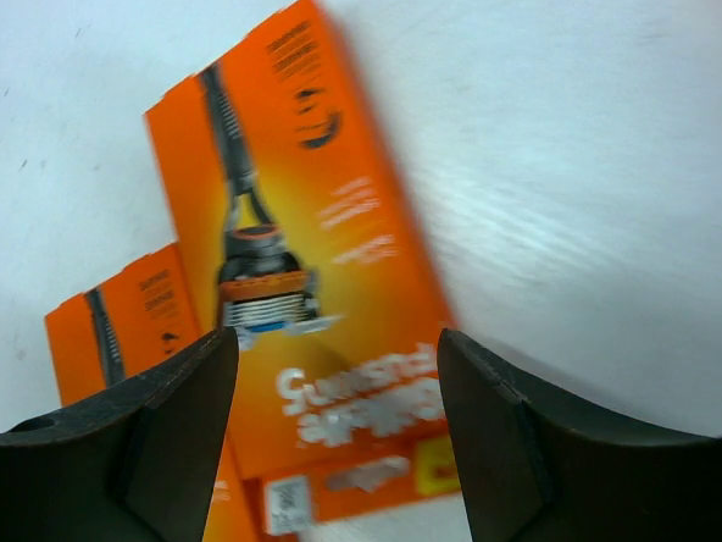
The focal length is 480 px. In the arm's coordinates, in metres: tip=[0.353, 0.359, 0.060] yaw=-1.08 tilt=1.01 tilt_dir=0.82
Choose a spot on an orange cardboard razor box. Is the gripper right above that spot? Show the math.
Orange cardboard razor box: pixel (116, 330)
Spot straight below the gripper: (363, 327)
Offset right in the picture ≈ -0.129 m
Offset up in the picture ≈ -0.006 m
Picture right, in the arm's axes = (cos(yaw), sin(yaw)) = (cos(-1.08), sin(-1.08)) = (0.471, -0.882)
Picture up, in the arm's axes = (-sin(yaw), cos(yaw)) = (0.882, 0.471)
Move = offset right × picture right + offset up × picture up = -0.129 × (0.471, -0.882) + (-0.006) × (0.882, 0.471) = (-0.066, 0.111) m
Goal = tip + move = (0.353, 0.359) + (-0.066, 0.111) = (0.287, 0.470) m
Distance to move = √((-0.066)² + 0.111²) = 0.129 m
Lined up (within 0.02 m)? 0.129 ≥ 0.02, so no
